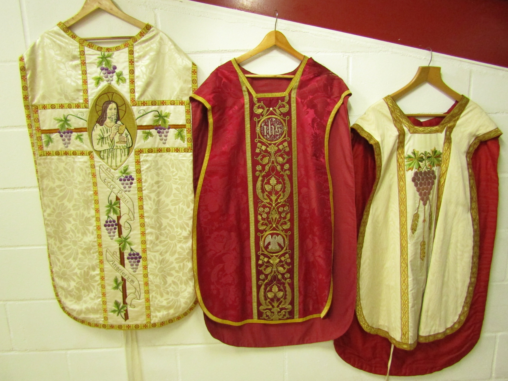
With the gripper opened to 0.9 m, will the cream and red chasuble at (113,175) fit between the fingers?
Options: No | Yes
Yes
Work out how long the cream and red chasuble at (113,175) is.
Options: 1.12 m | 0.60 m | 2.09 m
1.12 m
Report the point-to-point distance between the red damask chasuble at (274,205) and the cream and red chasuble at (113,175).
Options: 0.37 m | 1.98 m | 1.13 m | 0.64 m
0.64 m
